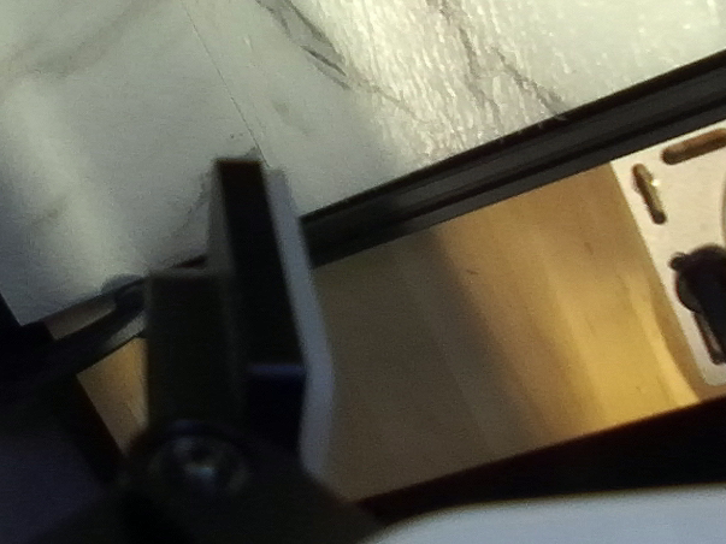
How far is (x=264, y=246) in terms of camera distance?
5.07 inches

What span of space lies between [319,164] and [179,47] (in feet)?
0.272

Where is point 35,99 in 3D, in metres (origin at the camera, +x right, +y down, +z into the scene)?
(-0.152, -0.081, 0.601)

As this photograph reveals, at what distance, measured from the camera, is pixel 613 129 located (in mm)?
580

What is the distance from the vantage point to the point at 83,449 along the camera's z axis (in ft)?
2.325

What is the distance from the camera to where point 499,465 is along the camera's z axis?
681 millimetres

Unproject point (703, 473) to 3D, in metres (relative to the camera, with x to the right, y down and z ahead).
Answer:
(0.156, 0.095, 0.671)

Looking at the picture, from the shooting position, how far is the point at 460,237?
24.67 inches

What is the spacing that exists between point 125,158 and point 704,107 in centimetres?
25.0

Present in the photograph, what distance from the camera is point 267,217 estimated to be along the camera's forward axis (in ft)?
0.436

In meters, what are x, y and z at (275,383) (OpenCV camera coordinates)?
(-0.008, 0.009, 0.113)

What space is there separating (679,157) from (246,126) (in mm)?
186

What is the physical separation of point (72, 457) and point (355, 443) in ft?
0.516

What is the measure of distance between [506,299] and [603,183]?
71mm

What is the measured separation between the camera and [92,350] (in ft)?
2.042

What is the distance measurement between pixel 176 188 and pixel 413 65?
0.124 meters

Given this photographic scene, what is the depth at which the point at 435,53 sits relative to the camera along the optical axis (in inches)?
22.84

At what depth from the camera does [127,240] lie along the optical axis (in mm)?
631
